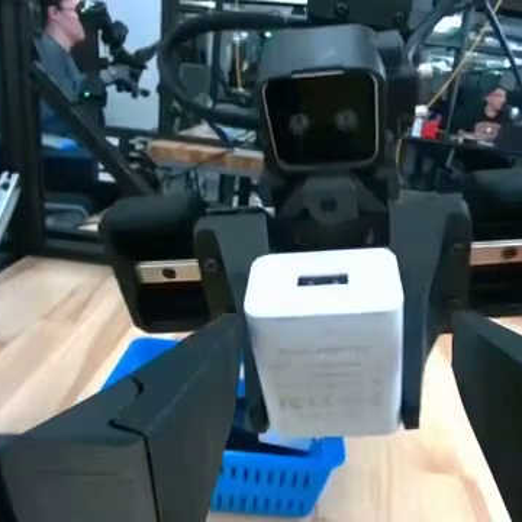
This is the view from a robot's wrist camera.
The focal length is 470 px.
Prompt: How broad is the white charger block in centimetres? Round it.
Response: 3

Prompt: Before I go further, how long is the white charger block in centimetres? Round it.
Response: 5

